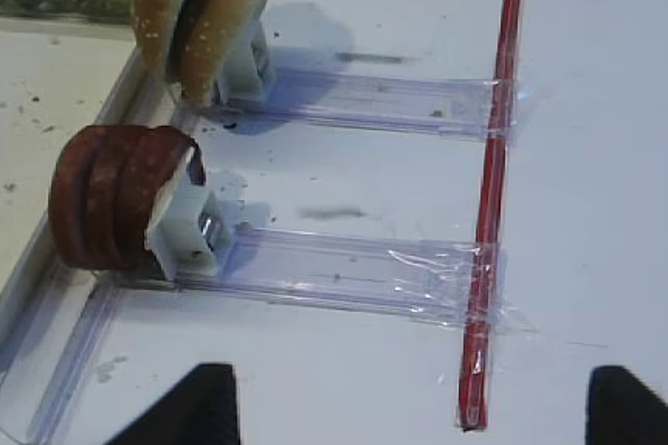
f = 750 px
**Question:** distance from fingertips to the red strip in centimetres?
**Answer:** approx. 19.0 centimeters

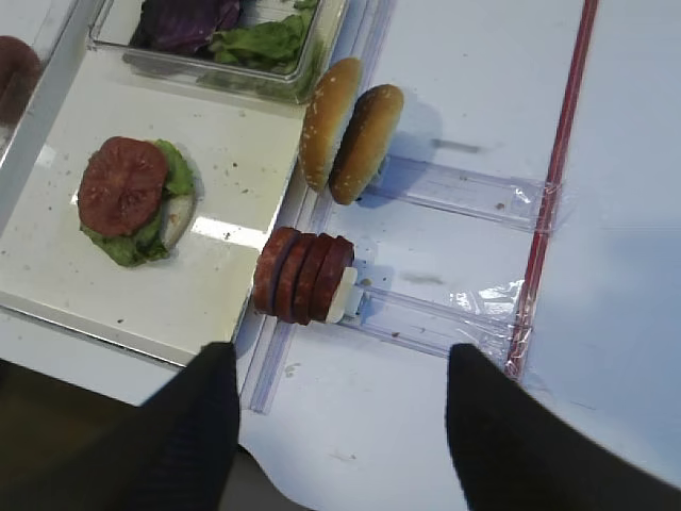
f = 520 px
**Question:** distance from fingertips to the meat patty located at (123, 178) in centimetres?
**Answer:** approx. 34.6 centimeters

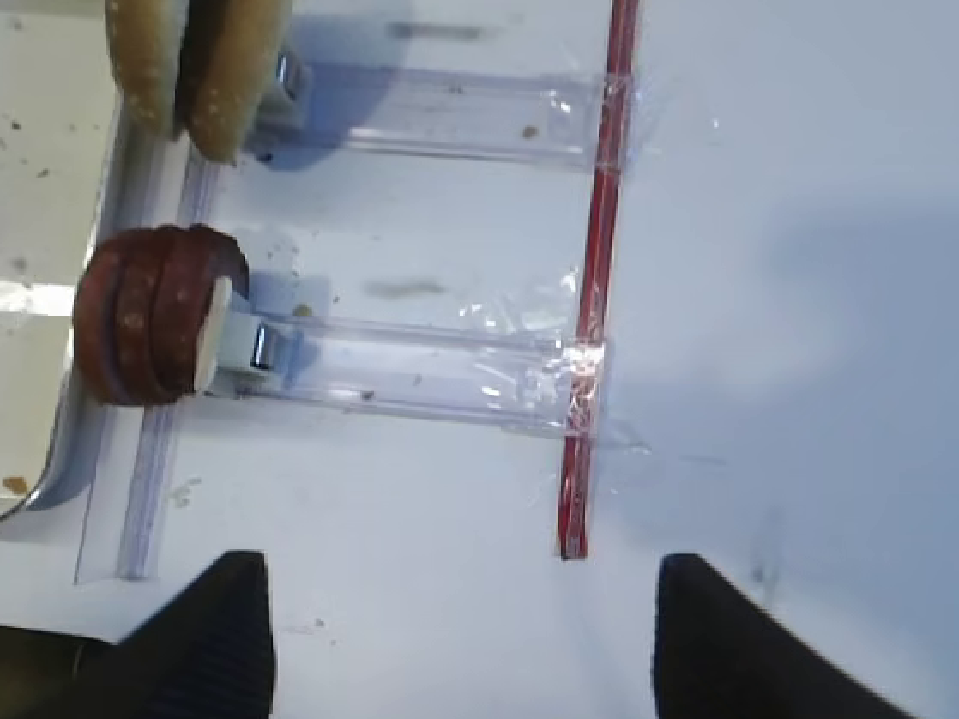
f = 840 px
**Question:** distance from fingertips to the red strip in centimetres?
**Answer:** approx. 20.4 centimeters

